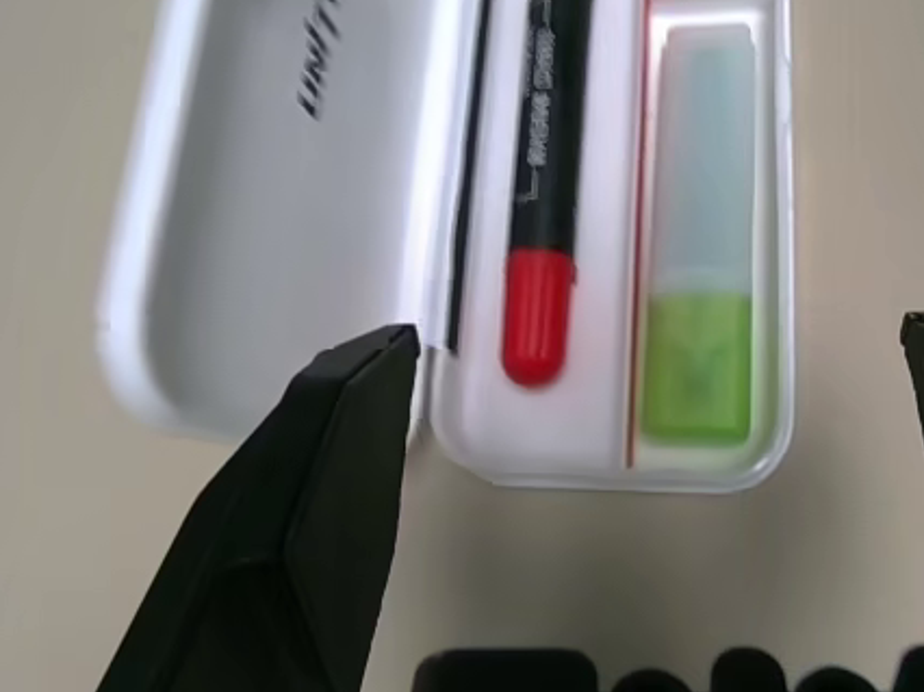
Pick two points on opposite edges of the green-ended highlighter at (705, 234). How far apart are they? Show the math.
Physical size ≈ 2.5 cm
Edges: (654, 232), (751, 236)
Size in pixels = sqrt((751 - 654)^2 + (236 - 232)^2) = 97 px
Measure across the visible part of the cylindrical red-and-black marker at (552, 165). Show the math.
Physical size ≈ 1.6 cm
Edges: (517, 163), (578, 168)
Size in pixels = sqrt((578 - 517)^2 + (168 - 163)^2) = 61 px
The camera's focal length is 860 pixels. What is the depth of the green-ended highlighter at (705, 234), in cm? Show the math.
Distance from the camera = focal length * physical size / size in pixels = 860 * 2.5 / 97 = 22.2 cm
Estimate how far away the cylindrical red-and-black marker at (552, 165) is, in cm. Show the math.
Distance from the camera = focal length * physical size / size in pixels = 860 * 1.6 / 61 = 22.6 cm
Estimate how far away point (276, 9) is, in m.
0.18
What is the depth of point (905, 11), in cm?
23.3
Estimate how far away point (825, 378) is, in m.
0.21
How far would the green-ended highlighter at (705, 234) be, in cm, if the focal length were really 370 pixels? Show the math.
Distance from the camera = focal length * physical size / size in pixels = 370 * 2.5 / 97 = 9.5 cm
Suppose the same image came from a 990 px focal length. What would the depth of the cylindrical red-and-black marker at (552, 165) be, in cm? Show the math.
Distance from the camera = focal length * physical size / size in pixels = 990 * 1.6 / 61 = 26.0 cm
